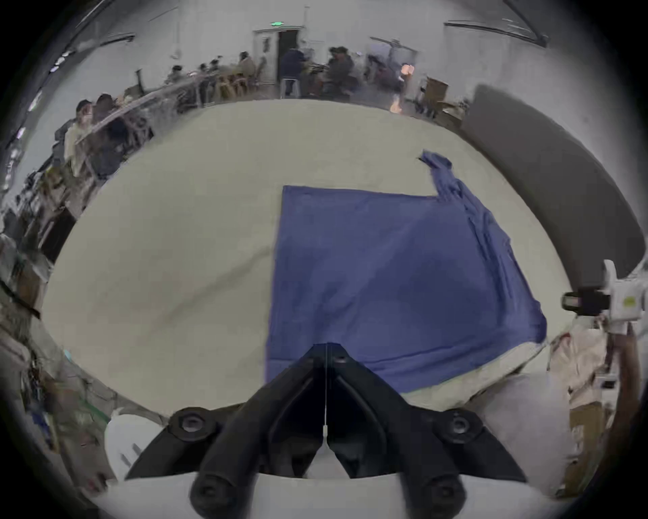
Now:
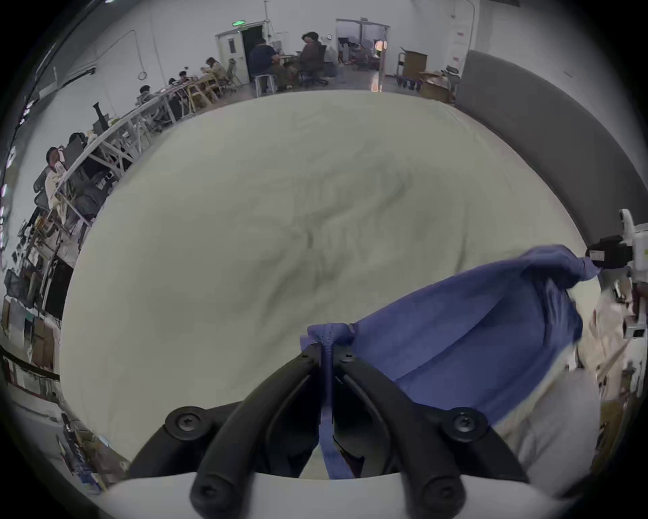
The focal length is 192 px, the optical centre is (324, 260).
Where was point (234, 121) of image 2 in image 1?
[254, 118]
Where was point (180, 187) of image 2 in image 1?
[201, 160]
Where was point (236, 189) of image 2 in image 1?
[246, 168]
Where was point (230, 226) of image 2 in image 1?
[236, 191]
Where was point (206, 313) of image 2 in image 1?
[204, 242]
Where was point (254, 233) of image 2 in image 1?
[253, 197]
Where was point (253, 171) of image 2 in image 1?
[261, 157]
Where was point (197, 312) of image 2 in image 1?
[197, 242]
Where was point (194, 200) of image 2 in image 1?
[211, 171]
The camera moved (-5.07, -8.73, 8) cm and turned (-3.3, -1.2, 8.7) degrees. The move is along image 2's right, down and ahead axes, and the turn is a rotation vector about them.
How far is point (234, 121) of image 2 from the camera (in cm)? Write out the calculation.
Same point in image 1: (254, 118)
Lens distortion: too large to triangulate
Estimated depth ≈ 58.3 cm
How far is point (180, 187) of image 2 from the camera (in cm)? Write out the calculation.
Same point in image 1: (201, 160)
Lens distortion: too large to triangulate
Estimated depth ≈ 37.0 cm
